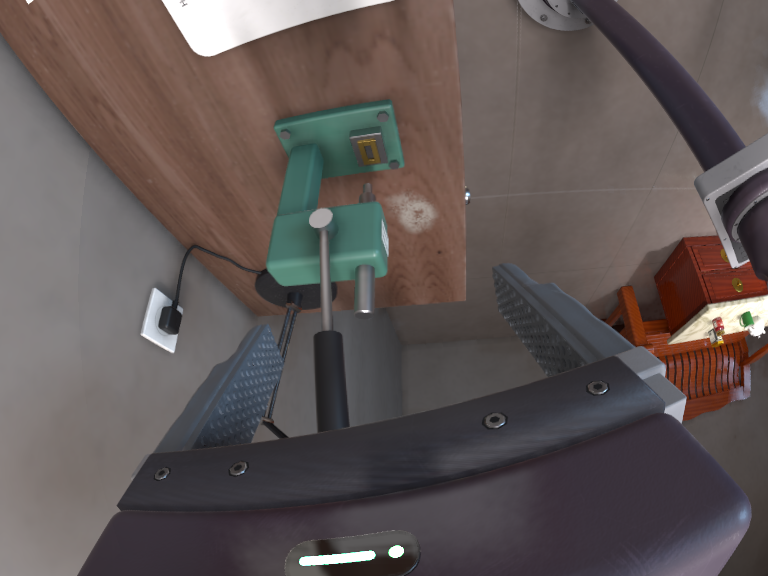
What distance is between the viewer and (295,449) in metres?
0.07

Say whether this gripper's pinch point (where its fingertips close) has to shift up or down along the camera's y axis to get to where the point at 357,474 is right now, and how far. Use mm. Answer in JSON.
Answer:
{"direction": "down", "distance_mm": 17}

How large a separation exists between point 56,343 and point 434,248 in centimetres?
59.4

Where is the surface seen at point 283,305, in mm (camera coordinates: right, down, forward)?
(-217, 38, 819)

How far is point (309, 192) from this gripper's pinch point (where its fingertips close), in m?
0.25

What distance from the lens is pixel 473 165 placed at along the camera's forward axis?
159.8cm

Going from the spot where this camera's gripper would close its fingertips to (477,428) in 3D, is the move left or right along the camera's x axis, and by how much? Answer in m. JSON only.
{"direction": "right", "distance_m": 0.017}

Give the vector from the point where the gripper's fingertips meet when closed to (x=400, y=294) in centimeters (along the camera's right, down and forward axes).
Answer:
(3.5, -0.1, 62.8)

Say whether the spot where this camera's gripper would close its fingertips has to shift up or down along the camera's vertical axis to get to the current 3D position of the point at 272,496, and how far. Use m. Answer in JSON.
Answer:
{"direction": "down", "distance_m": 0.022}

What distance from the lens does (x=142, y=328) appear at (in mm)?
522

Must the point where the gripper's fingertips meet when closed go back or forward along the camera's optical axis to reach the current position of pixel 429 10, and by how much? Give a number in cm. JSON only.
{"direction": "forward", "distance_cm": 11.5}

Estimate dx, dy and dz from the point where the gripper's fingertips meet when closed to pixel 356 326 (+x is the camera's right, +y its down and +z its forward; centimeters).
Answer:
(-13.7, 17.8, 174.9)

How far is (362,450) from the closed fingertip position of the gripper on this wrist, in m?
0.12

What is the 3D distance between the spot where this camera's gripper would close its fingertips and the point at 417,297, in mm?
645

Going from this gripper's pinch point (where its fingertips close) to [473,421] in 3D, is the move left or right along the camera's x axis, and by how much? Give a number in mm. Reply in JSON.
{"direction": "right", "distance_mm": 16}

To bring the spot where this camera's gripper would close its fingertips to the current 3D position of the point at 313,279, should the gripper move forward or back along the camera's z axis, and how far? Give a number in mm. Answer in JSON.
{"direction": "forward", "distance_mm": 185}

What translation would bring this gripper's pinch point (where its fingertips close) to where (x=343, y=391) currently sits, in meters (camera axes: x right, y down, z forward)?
(-0.027, 0.055, 0.068)

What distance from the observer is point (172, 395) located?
578mm

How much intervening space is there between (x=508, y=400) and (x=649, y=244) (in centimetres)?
261.9

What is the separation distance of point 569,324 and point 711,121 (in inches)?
25.46
